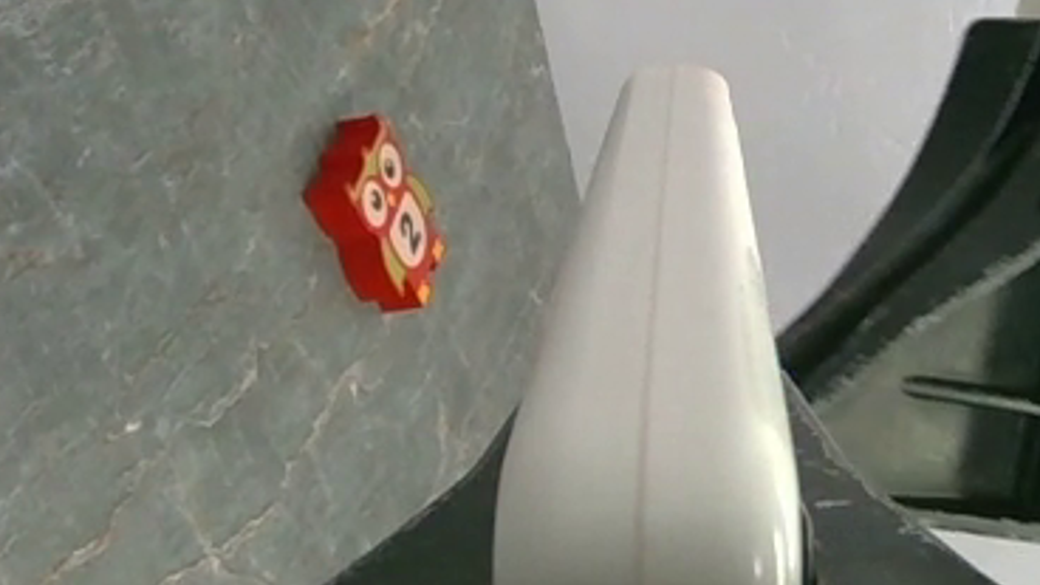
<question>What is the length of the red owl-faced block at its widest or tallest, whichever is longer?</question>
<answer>7.6 centimeters</answer>
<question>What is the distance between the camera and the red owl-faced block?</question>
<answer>45.6 centimeters</answer>
